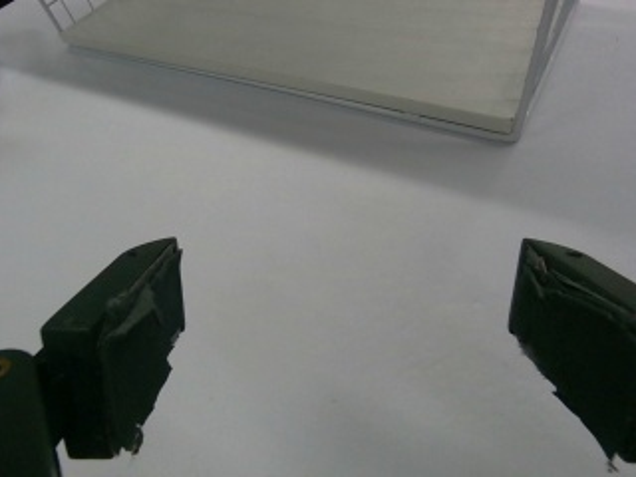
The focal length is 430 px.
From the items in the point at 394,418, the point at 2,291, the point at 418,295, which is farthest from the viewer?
the point at 2,291

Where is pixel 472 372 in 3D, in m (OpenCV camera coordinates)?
(0.060, 0.052, 0.168)

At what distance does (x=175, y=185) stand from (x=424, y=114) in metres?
0.152

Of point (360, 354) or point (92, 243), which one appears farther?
point (92, 243)

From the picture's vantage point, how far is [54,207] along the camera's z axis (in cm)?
26.3

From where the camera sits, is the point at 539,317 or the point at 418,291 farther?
the point at 418,291

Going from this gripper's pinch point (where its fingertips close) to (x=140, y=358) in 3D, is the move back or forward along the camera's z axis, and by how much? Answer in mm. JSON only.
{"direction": "back", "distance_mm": 39}

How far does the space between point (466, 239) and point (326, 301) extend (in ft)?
0.236

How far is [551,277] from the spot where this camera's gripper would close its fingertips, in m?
0.049

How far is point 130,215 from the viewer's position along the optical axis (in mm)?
248

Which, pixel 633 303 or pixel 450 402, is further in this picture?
pixel 450 402

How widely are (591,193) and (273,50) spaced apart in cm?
22.1

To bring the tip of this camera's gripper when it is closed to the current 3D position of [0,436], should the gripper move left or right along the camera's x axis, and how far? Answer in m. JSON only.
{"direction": "left", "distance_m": 0.044}

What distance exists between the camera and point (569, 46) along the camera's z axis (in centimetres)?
27.9

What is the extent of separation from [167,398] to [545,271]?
0.516 ft

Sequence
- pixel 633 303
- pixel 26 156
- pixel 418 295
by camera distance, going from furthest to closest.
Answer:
pixel 26 156
pixel 418 295
pixel 633 303

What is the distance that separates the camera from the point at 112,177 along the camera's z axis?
0.271 metres

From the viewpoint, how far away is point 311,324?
0.626 ft

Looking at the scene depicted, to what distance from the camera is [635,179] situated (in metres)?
0.211

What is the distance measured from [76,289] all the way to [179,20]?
0.254 meters

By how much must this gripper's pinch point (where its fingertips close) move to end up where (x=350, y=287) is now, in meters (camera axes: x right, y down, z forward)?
(0.008, 0.016, 0.087)

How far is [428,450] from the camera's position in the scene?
0.154 metres

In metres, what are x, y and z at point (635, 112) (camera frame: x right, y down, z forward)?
(0.173, -0.069, 0.237)

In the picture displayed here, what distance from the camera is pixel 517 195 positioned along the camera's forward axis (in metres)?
0.216

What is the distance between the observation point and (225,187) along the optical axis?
251 millimetres

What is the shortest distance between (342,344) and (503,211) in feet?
0.337

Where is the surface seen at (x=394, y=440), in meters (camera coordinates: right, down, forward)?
(0.028, 0.074, 0.158)
